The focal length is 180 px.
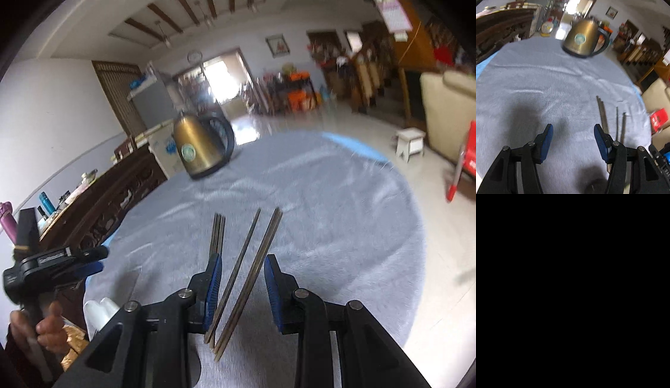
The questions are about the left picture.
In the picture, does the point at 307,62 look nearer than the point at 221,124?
No

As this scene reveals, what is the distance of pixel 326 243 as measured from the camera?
212 millimetres

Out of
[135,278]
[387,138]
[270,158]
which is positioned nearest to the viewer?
[135,278]

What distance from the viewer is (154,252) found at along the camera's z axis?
1.149 ft

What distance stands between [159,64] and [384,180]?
16.638 ft

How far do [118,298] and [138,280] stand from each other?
65mm

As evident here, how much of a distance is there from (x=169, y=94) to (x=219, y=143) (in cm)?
265.4

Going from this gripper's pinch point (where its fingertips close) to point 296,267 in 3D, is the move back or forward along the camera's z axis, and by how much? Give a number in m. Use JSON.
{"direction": "forward", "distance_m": 0.076}

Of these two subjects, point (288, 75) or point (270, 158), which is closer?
point (270, 158)

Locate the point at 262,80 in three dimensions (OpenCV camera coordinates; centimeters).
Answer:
(50.5, -306.6, 351.4)

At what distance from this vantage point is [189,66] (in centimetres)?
328.0

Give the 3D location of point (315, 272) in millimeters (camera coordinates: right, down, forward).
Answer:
(85, 71, 189)

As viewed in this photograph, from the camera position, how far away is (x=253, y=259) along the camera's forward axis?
9.53 inches

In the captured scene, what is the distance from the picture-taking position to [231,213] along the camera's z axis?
34.9 centimetres

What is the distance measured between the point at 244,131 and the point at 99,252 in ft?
11.902

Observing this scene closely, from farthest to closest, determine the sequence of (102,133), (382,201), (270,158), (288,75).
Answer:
(288,75) → (102,133) → (270,158) → (382,201)

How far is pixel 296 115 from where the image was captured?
3.256m

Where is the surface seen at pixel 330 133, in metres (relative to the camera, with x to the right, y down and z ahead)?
(0.267, -0.231, 0.471)

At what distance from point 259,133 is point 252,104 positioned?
184.9 centimetres

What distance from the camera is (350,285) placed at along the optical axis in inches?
6.17

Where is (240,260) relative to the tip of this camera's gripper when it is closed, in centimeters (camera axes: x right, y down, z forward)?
(-0.3, 3.3, 12.1)

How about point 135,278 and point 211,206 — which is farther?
point 211,206

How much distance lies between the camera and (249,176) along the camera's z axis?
0.440 metres

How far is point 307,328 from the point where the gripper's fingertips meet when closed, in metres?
0.077

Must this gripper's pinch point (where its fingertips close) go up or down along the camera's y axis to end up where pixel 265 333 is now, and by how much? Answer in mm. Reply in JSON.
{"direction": "down", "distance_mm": 90}

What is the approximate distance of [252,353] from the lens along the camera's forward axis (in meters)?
0.143

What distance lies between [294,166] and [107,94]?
2919mm
